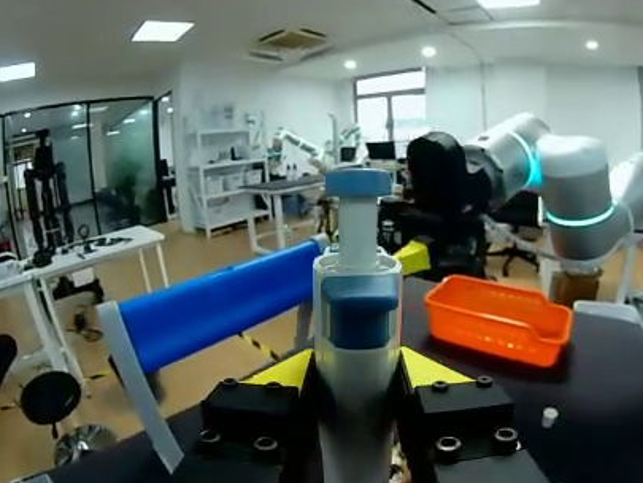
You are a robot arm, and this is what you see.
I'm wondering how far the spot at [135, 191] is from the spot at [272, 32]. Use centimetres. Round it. ~359 cm
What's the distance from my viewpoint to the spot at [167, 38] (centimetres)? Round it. Maybe 308 cm.
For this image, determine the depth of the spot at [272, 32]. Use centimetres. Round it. 351 cm, roughly.
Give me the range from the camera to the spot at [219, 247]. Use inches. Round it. Close to 159 in.
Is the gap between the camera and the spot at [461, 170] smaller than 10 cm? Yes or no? no
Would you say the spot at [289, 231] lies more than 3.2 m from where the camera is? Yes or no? yes
